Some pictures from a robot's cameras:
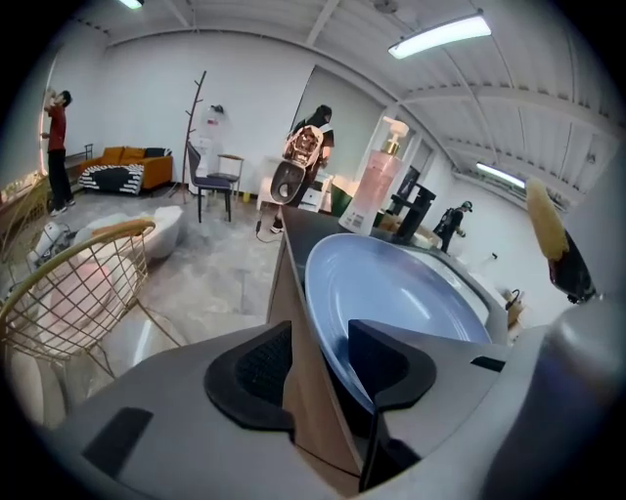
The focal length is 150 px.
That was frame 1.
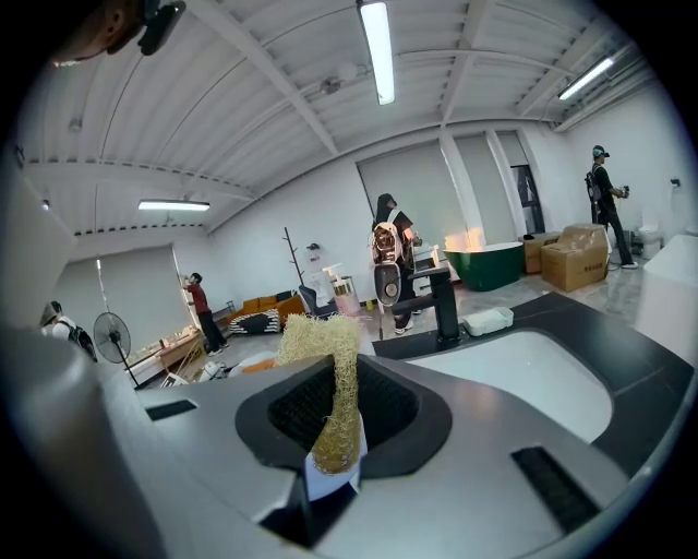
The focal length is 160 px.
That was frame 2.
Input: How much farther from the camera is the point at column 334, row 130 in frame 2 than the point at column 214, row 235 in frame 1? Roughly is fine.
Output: 0.8 m
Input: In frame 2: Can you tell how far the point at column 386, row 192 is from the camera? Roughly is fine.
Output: around 2.7 m
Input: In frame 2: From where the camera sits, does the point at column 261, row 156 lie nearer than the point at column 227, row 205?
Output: yes
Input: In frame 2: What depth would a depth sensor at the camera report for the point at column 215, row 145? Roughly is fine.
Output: around 1.4 m
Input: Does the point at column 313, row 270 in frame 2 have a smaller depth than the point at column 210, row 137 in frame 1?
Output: no
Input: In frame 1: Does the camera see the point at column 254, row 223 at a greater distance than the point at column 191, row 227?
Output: yes
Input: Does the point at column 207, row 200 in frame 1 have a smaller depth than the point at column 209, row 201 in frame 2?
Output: yes
